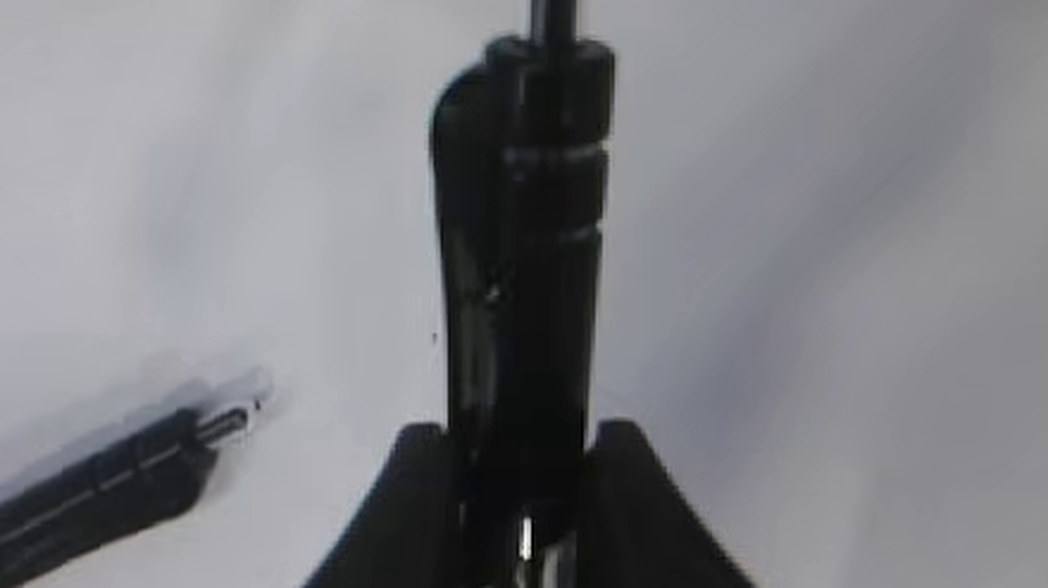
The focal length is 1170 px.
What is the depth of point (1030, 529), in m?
0.196
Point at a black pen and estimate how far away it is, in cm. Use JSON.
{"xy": [529, 236], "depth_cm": 10.2}
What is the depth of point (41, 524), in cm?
19.8
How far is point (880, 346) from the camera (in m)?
0.193
